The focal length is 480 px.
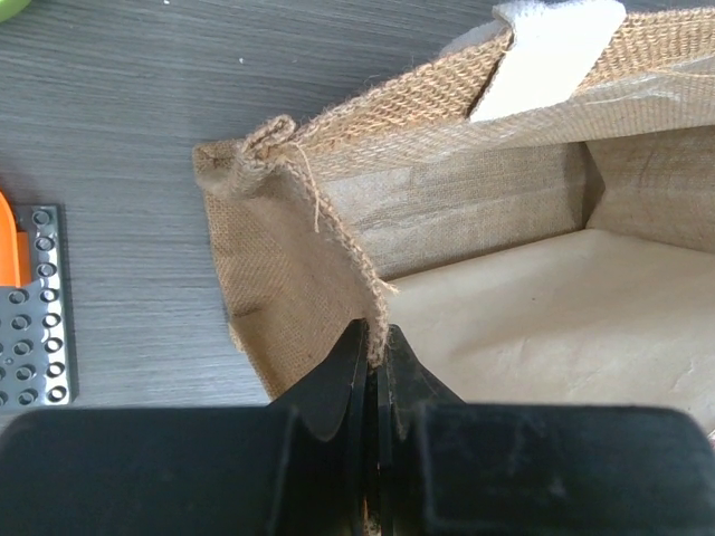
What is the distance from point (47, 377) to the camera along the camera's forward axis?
312mm

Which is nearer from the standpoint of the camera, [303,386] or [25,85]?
[303,386]

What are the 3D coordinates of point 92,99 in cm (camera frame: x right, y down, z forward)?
(-16.7, -10.6, 31.0)

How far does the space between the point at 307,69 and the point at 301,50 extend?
13 millimetres

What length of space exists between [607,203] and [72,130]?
1.274 feet

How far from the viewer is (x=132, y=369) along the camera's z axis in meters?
0.335

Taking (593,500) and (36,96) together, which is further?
(36,96)

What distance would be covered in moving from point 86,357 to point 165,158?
0.143 metres

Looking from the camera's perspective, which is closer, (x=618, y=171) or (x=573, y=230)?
(x=618, y=171)

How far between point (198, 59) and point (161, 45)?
23 mm

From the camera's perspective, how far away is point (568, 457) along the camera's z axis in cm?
3.1

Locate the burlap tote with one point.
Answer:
[634, 314]

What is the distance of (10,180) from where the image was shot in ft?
0.992

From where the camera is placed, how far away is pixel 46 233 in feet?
0.995

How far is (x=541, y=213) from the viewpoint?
388 millimetres

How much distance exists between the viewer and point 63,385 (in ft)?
1.035

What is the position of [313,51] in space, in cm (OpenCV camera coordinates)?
(-3.1, -15.5, 34.7)

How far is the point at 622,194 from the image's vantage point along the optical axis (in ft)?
1.190
